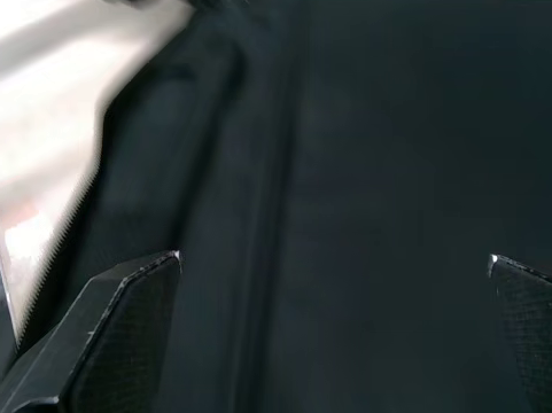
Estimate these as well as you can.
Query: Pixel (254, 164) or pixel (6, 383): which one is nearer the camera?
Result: pixel (6, 383)
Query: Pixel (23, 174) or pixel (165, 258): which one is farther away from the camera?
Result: pixel (23, 174)
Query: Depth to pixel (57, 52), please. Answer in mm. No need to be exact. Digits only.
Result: 370
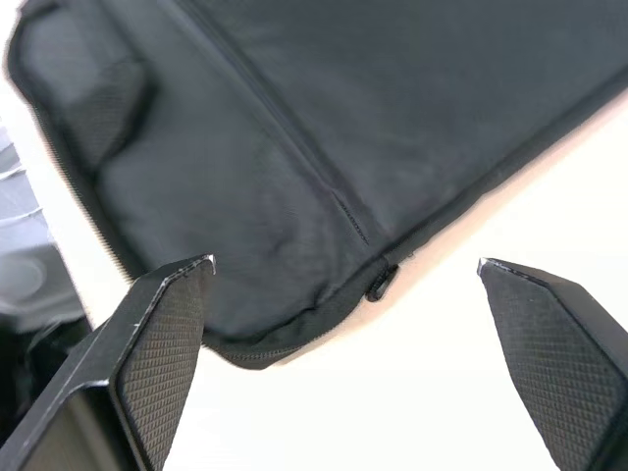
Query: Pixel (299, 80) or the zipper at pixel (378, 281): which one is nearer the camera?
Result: zipper at pixel (378, 281)
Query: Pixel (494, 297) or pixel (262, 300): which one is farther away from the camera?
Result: pixel (262, 300)
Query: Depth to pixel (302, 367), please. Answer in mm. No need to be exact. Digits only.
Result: 168
